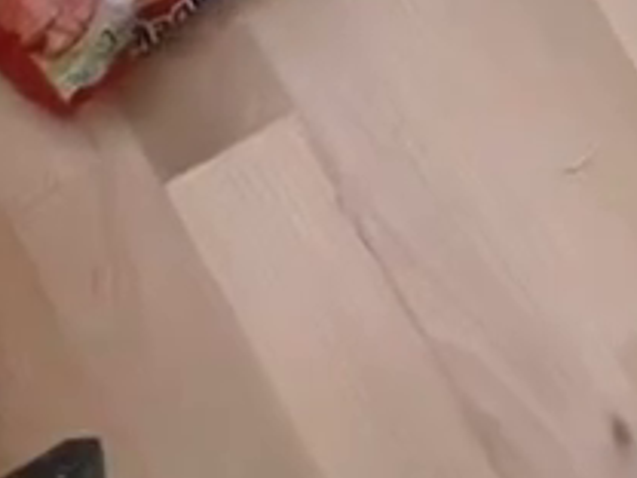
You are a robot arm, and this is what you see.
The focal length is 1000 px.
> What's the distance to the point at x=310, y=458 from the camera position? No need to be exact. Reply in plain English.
In this image, the depth of the point at x=310, y=458 is roughly 26 cm.
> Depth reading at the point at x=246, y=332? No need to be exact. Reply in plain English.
The point at x=246, y=332 appears at a camera distance of 27 cm.
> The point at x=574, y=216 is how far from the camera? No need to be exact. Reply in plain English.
The distance from the camera to the point at x=574, y=216 is 27 cm.
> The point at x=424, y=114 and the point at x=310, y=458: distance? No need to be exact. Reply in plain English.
The distance from the point at x=424, y=114 to the point at x=310, y=458 is 10 cm.
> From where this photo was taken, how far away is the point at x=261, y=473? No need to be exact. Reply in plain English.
From the viewpoint of this photo, the point at x=261, y=473 is 26 cm away.
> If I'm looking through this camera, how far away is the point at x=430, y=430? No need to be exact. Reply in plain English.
Along the camera's viewing axis, the point at x=430, y=430 is 26 cm out.
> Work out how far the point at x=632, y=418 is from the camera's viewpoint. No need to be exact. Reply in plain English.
The point at x=632, y=418 is at a depth of 26 cm.
